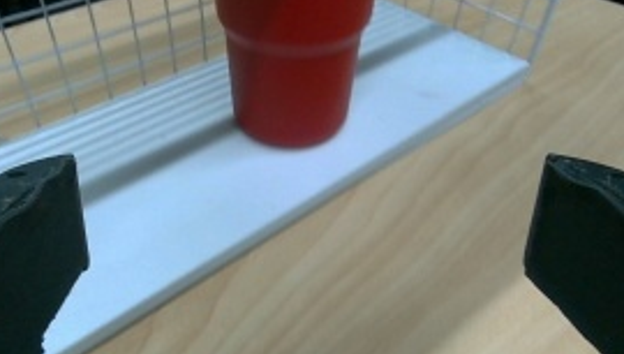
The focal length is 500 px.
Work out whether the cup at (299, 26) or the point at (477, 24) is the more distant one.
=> point at (477, 24)
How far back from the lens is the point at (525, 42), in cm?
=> 44.5
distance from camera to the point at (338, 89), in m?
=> 0.284
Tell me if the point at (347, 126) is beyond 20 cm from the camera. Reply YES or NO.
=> YES.
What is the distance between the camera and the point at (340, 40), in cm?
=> 25.4
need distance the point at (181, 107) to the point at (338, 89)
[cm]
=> 11.0
